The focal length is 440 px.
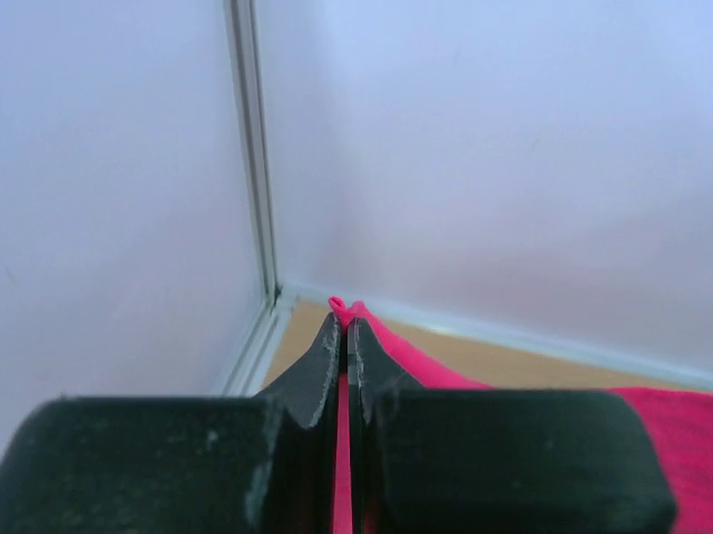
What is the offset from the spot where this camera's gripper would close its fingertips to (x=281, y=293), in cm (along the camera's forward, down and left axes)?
(74.9, 3.0, 15.3)

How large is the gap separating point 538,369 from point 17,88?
81.1 cm

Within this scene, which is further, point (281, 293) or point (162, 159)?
point (281, 293)

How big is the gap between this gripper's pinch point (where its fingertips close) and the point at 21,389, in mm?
337

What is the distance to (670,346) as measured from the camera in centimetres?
74.9

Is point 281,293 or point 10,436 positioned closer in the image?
point 10,436

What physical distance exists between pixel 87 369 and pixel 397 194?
0.461 m

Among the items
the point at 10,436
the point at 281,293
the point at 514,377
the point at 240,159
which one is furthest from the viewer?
the point at 281,293

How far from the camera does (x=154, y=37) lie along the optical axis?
40.8 cm

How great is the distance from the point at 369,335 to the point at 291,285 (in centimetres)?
76.8

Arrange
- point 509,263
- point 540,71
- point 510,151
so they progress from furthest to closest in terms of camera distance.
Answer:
point 509,263 > point 510,151 > point 540,71

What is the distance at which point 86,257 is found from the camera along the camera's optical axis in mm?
382

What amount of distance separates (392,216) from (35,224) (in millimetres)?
483

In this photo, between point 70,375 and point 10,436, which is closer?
point 10,436

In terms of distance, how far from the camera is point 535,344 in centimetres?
82.0

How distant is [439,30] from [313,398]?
53.4 centimetres

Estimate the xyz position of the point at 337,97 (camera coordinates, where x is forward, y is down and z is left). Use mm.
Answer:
(590, -233, 28)

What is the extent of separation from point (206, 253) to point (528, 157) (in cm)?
45.7

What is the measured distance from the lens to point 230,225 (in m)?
0.663

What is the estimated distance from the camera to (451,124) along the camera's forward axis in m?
0.577

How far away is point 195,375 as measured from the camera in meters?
0.655

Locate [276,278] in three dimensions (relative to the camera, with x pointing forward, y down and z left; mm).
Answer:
(869, 18, 160)

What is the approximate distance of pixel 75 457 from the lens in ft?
0.100

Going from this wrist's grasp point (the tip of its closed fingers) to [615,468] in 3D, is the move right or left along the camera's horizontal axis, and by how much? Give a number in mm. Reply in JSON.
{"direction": "right", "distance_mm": 22}

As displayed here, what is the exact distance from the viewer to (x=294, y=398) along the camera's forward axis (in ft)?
0.256

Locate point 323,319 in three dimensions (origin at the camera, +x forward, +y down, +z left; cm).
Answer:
(84.6, 9.7, 6.6)

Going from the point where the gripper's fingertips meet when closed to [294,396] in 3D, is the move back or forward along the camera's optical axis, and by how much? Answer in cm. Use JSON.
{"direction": "back", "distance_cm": 7.0}
